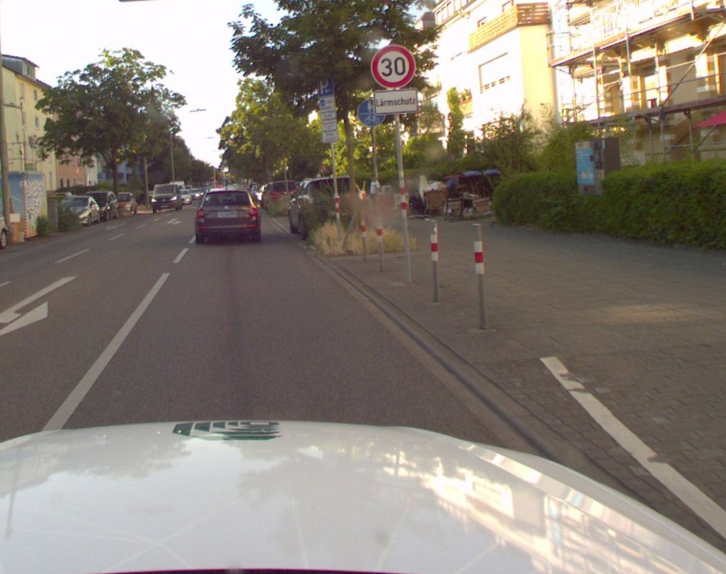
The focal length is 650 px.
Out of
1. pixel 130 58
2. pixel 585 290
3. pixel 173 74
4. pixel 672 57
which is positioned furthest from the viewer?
pixel 173 74

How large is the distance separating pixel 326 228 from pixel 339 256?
2.01 metres

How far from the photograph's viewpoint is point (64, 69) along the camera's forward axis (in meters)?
37.9

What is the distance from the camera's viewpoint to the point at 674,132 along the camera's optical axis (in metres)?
20.4

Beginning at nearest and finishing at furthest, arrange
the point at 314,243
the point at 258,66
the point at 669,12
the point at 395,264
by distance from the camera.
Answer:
the point at 395,264 → the point at 258,66 → the point at 314,243 → the point at 669,12

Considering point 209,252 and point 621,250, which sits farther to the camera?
point 209,252

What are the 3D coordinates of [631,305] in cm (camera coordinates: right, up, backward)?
(254, -11, -734)

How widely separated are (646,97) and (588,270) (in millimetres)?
14306

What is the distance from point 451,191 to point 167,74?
25.1 m

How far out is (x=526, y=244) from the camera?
13.1 metres

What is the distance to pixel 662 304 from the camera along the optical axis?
7.38 m

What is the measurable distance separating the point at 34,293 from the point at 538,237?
31.7 feet

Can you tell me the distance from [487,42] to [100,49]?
24673 mm

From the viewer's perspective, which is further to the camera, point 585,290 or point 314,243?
point 314,243

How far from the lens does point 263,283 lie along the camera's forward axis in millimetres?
9539

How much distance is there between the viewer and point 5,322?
681 cm

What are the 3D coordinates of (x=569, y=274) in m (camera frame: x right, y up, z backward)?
(2.53, 0.21, -9.32)

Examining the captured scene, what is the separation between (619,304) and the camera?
7.41 m

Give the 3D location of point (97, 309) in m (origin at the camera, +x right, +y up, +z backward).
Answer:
(-3.32, -0.32, -7.72)

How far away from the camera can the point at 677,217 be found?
10977mm

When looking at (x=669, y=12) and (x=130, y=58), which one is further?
(x=130, y=58)

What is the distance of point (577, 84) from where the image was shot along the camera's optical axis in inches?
1094

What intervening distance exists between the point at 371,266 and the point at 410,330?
4.65 meters
